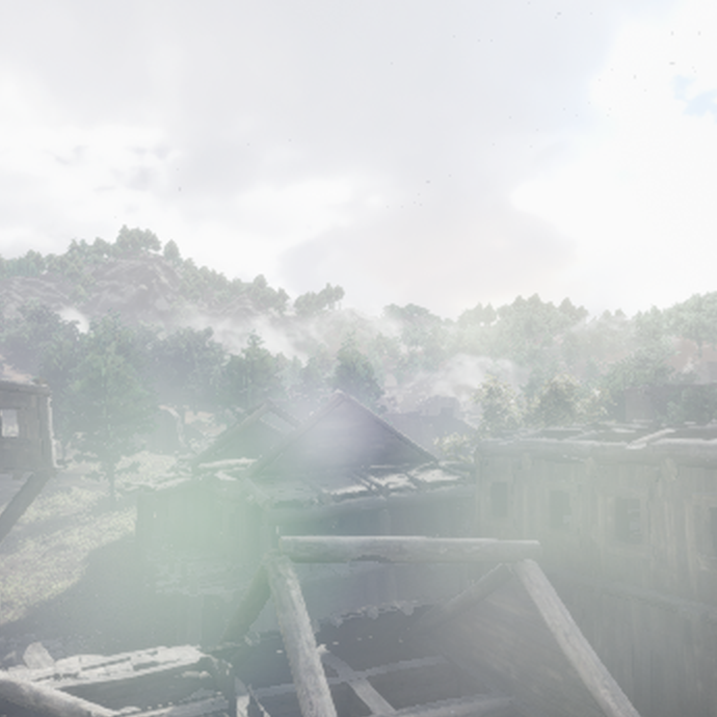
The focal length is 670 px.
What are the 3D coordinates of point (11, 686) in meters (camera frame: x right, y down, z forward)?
(-6.45, 6.22, 12.87)

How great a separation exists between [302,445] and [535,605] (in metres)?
15.3

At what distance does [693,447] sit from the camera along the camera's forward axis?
39.1 feet

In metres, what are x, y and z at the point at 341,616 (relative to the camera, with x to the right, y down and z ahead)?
(-0.30, 5.53, 14.07)

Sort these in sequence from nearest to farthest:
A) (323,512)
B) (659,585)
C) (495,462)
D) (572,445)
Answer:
1. (659,585)
2. (572,445)
3. (495,462)
4. (323,512)

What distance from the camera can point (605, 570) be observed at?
13.9 meters

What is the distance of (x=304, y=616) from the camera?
1022 cm

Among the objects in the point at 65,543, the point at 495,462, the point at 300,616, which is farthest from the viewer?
the point at 65,543

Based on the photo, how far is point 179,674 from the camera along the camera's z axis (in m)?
14.5

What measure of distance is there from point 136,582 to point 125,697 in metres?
15.8

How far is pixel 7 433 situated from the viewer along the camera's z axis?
7119cm

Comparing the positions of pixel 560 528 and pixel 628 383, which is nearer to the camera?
pixel 560 528

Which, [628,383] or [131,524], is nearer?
[131,524]

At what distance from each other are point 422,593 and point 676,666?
1603 cm

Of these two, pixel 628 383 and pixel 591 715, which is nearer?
pixel 591 715

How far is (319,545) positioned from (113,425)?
3193 cm

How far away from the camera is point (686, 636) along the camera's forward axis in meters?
11.9

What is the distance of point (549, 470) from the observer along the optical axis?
1571 cm

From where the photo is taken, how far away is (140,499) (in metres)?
30.8

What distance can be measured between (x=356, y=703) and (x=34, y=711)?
19.4ft

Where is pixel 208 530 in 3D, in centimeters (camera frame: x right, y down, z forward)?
(-616, 735, 2829)

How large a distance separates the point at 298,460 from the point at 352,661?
1087 cm

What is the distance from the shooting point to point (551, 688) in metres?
11.4
